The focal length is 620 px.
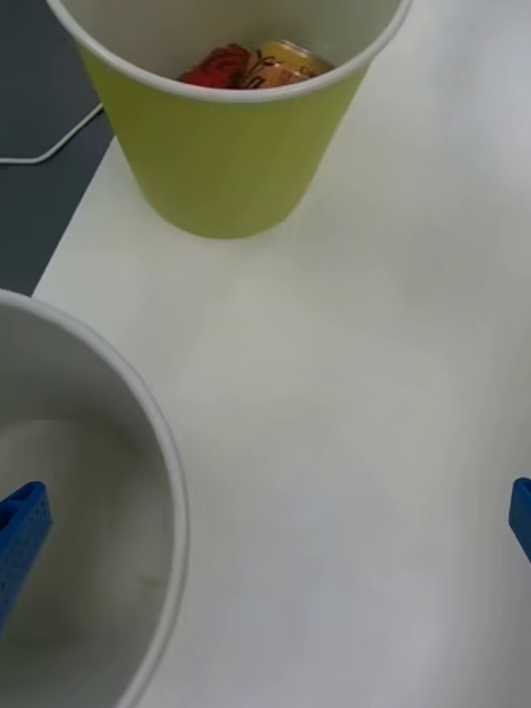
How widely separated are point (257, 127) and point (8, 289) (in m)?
1.085

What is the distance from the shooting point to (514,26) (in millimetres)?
624

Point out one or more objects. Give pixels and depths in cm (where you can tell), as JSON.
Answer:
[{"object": "can", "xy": [289, 64], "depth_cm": 48.9}, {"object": "gray bin", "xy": [143, 414]}, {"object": "green bin", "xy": [240, 160], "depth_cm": 37.6}]

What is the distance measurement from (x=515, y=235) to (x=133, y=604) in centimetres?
44.6

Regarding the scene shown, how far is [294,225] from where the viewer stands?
54.7cm

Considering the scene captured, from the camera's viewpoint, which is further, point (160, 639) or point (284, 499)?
point (284, 499)

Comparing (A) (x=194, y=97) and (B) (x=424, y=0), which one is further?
(B) (x=424, y=0)

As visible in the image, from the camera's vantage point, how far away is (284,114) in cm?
32.6

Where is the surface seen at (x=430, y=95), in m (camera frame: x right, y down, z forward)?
(0.162, -0.254, 0.593)

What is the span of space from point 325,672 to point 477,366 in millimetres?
269

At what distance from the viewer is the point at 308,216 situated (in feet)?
1.805

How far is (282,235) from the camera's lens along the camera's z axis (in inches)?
21.42

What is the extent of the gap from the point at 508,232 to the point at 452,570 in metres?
0.303

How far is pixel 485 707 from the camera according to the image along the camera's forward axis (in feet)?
1.528

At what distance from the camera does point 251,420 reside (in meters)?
0.503

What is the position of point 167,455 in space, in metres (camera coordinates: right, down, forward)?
(-0.041, 0.042, 0.265)

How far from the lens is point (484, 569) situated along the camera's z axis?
1.606 feet
